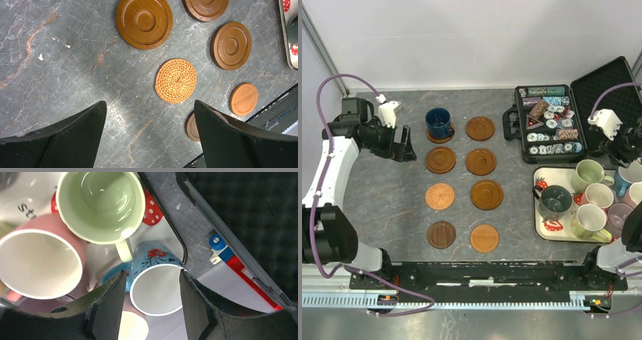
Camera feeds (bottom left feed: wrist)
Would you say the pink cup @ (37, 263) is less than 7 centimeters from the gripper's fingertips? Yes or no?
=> No.
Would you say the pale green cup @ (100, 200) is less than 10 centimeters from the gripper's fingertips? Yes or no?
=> No.
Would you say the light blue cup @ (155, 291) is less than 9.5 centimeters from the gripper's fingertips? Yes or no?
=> No.
